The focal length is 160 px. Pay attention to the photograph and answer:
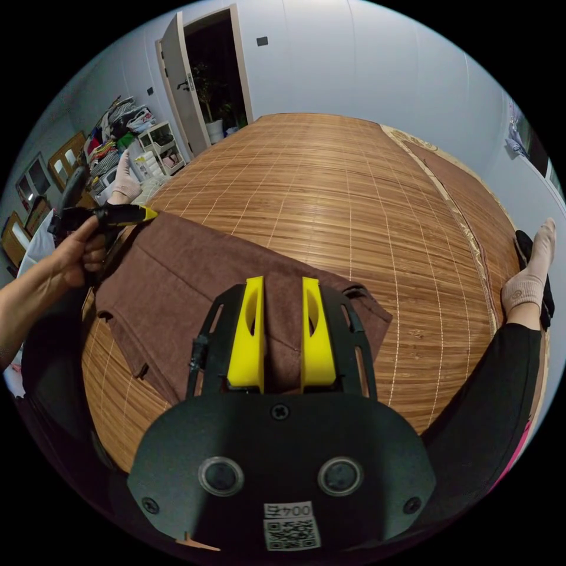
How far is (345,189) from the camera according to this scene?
32.2 cm

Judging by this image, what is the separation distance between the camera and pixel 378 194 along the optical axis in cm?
31.1

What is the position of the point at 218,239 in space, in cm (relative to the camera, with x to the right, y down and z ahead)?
(-10.5, -7.6, 24.5)

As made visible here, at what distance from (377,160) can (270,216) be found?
18.44 inches

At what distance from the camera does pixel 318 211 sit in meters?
0.290

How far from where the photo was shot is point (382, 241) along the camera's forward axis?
24.9cm

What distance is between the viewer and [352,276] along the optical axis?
0.224 m

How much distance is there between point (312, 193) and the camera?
318mm

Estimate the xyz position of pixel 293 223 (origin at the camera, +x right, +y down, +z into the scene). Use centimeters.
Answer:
(1.8, -11.4, 28.0)

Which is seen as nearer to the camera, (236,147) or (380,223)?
(380,223)

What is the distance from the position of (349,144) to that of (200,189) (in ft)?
1.932

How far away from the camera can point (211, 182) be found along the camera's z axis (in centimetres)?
37.9

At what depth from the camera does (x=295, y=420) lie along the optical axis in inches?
1.69

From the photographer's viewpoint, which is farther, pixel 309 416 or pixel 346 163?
pixel 346 163

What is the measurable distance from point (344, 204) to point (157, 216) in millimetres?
428

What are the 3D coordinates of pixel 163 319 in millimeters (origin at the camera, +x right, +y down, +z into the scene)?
(-172, 47, 193)

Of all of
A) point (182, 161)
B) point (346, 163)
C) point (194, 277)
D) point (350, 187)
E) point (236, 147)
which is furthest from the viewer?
point (182, 161)

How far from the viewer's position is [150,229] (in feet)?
0.946

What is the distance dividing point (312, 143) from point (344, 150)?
0.422 ft

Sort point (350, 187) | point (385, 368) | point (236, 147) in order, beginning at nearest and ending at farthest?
point (385, 368), point (350, 187), point (236, 147)

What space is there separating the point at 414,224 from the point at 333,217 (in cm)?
17.8

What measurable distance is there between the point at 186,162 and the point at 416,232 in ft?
10.723
